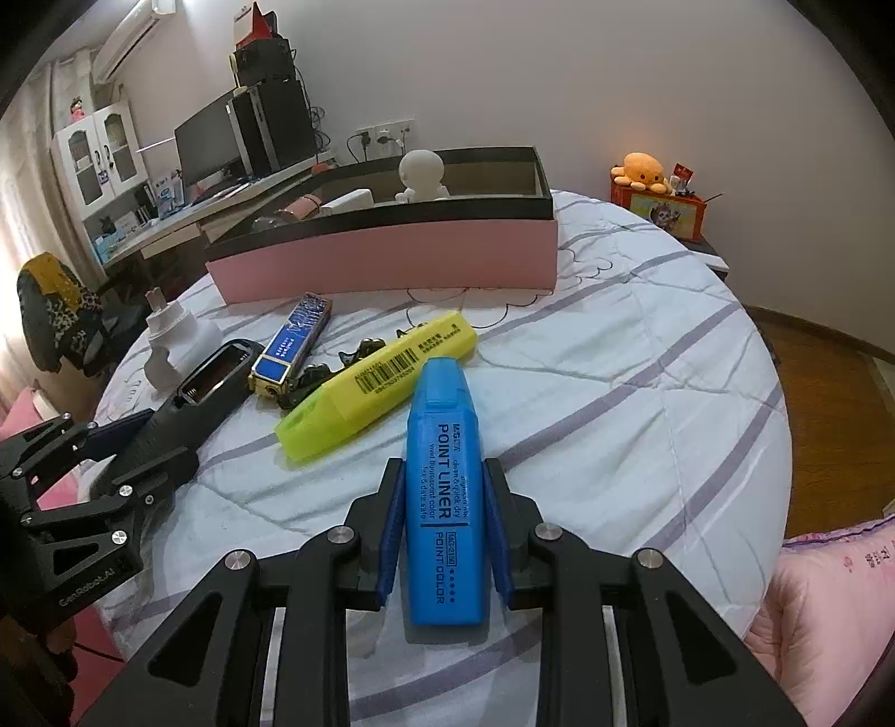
Query: Suppose the robot picks up the blue highlighter seen at <442, 425>, then the blue-and-gold lighter. Which way does its hand move between the picks, right or left?
(a) right
(b) left
Result: (b) left
Query: Suppose the frame were flipped horizontally; would the blue-and-gold lighter then be rightward of the blue highlighter seen at <442, 425>?
(a) no
(b) yes
Result: (b) yes
Query: If the only one of the blue-and-gold lighter and the blue highlighter seen at <442, 425> left unmoved is the one nearest the lens, is the blue-and-gold lighter left unmoved?
(a) no
(b) yes
Result: (a) no
Query: If the lens is focused on the blue highlighter seen at <442, 425>, should I tell the photographer to turn the focus nearer or farther to sharpen the blue-and-gold lighter?
(a) nearer
(b) farther
Result: (b) farther
